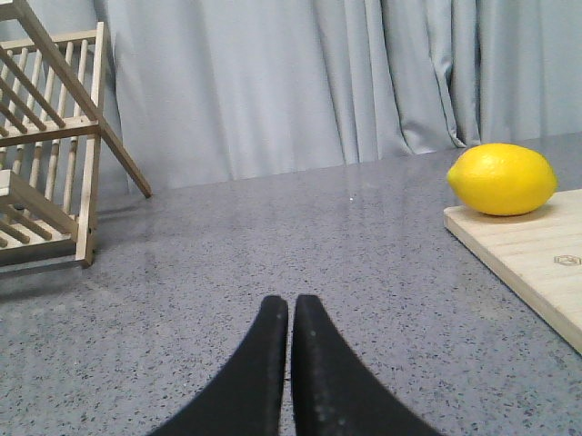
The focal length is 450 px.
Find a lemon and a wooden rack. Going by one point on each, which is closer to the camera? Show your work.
Lemon: at (502, 179), depth: about 37.4 cm
Wooden rack: at (50, 154), depth: about 59.9 cm
Depths: 37.4 < 59.9
Answer: lemon
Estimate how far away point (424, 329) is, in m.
0.295
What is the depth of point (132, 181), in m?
0.761
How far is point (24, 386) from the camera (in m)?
0.297
